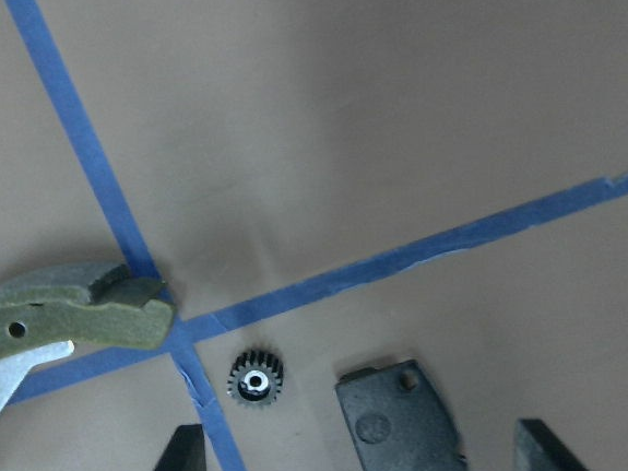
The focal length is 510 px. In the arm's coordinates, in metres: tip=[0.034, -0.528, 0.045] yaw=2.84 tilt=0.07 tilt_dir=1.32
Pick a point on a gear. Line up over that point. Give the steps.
Gear: pixel (256, 377)
Going straight down, the gripper lands at: (348, 376)
Error right in the image ≈ -0.037 m
Error up in the image ≈ -0.001 m
Image right, in the arm's axes = (cos(yaw), sin(yaw)) = (cos(2.84), sin(2.84)) = (-0.955, 0.297)
Image up, in the arm's axes = (-sin(yaw), cos(yaw)) = (-0.297, -0.955)
Move = error right · image right + error up · image up = -0.037 · (-0.955, 0.297) + (-0.001) · (-0.297, -0.955) = (0.036, -0.010) m
Goal = tip + move = (0.034, -0.528) + (0.036, -0.010) = (0.070, -0.538) m
Distance to move = √(0.036² + (-0.010)²) = 0.037 m
Lined up before moving (within 0.02 m)? 0.037 ≥ 0.02, so no
